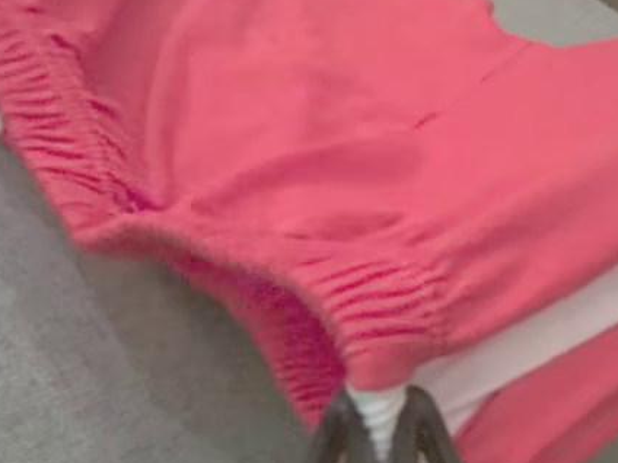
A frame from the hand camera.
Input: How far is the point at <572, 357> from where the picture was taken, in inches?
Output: 5.1 inches
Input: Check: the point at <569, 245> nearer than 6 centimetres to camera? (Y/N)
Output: N
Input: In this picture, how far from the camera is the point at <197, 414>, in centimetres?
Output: 16.5 centimetres
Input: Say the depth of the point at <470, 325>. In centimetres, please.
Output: 12.0 centimetres
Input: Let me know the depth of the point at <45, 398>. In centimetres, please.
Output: 15.6 centimetres
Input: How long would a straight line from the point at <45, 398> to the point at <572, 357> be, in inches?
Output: 4.3 inches
